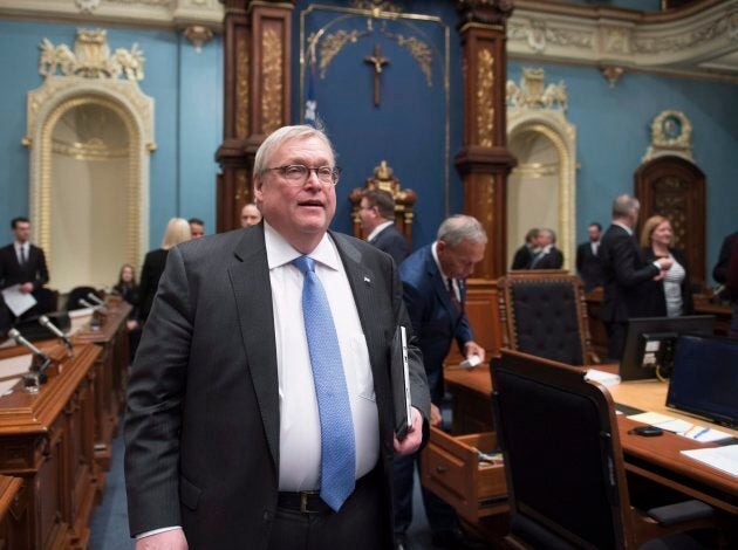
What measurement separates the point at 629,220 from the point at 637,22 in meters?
7.14

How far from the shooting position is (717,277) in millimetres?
5309

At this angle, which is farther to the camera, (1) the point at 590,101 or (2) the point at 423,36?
(1) the point at 590,101

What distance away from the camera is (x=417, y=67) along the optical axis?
526 centimetres

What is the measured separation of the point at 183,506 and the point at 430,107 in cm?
429

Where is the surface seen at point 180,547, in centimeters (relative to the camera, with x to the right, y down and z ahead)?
(-37, 54, 139)

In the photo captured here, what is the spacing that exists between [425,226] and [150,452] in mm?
4088

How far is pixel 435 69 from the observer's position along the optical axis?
209 inches

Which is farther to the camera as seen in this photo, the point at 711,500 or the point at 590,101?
the point at 590,101

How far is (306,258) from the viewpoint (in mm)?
1569

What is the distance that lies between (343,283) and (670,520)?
109 centimetres

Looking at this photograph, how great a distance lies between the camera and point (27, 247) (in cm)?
733

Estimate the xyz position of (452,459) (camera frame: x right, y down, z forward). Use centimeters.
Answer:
(32, 70, 266)

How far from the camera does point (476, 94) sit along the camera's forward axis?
17.4 ft

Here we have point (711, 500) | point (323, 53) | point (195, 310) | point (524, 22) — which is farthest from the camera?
point (524, 22)

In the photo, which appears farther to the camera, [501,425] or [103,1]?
[103,1]

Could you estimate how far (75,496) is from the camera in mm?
2959

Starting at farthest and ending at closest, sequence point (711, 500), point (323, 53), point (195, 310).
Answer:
1. point (323, 53)
2. point (711, 500)
3. point (195, 310)

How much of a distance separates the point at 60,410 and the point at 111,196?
7.52 metres

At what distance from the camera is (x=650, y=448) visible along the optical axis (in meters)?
2.06

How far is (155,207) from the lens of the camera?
345 inches

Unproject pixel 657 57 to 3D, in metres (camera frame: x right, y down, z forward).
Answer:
(4.27, -3.21, 10.40)

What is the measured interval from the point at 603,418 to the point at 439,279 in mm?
1322
